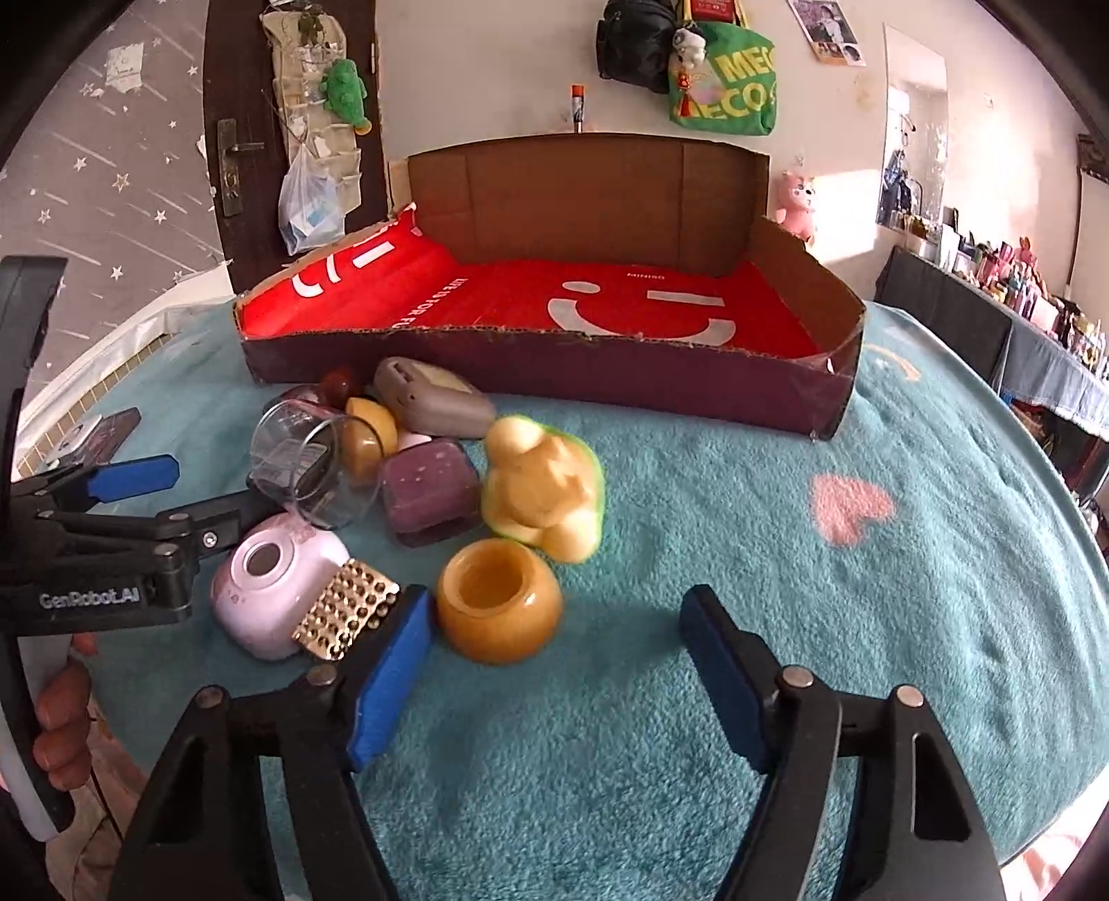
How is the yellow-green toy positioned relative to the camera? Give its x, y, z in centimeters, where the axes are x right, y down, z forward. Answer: -0.3, 0.2, 11.6
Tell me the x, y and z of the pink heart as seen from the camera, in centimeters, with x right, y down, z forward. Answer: 12.6, 1.1, 15.0
